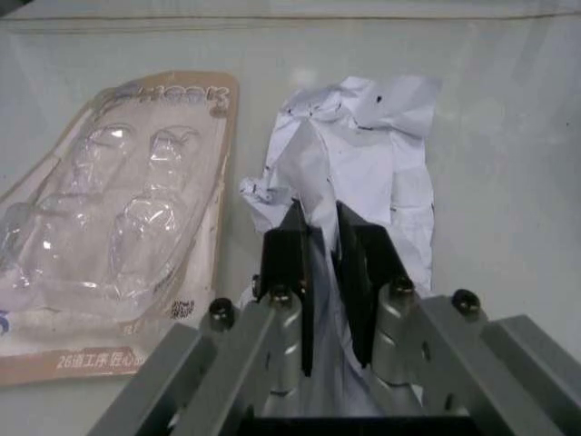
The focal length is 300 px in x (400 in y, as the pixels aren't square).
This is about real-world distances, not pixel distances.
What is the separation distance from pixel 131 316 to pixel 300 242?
7.6 cm

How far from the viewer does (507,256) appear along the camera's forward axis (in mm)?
135

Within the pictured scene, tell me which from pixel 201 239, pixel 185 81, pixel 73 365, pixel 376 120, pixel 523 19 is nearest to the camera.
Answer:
pixel 73 365

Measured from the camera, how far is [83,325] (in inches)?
4.69

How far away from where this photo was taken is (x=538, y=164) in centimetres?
16.9

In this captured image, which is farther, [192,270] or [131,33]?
[131,33]

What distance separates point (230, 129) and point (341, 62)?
11.2 cm

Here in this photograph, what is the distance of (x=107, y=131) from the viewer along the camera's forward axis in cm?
19.5

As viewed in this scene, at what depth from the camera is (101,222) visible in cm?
15.0

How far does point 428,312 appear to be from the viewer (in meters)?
0.074

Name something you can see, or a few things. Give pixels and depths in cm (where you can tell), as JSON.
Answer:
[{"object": "crumpled paper scrap", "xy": [363, 154], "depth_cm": 15.6}, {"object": "clear wrapper", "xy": [119, 219]}]

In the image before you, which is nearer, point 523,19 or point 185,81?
point 185,81

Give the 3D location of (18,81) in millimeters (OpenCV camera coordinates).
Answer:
(-231, -87, 249)

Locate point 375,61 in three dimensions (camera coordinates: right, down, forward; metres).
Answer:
(0.073, -0.098, 0.245)

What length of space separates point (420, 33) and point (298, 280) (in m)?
0.263

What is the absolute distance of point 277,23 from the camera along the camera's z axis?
0.982ft

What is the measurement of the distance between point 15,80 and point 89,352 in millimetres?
245

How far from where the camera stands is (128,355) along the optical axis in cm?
11.2
